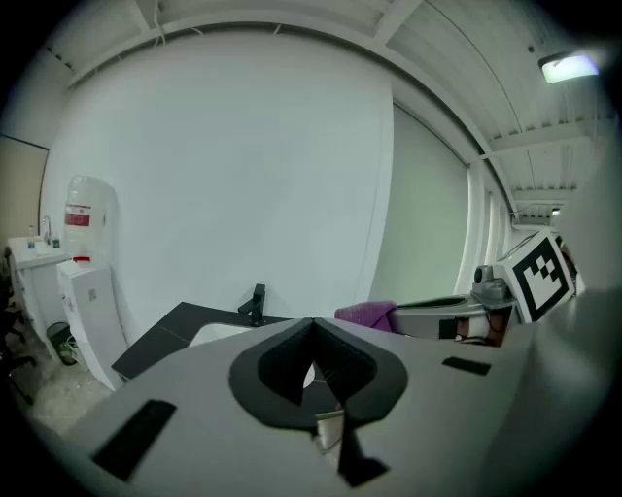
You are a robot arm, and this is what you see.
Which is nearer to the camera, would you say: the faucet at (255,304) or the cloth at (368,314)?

The cloth.

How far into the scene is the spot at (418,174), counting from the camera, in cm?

108.2 cm.

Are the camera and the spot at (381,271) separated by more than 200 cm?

No.

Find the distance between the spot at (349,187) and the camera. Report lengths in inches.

29.4 in.

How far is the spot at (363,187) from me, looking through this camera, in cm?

77.1 cm.

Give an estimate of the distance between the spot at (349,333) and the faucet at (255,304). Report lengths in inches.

24.2 in.

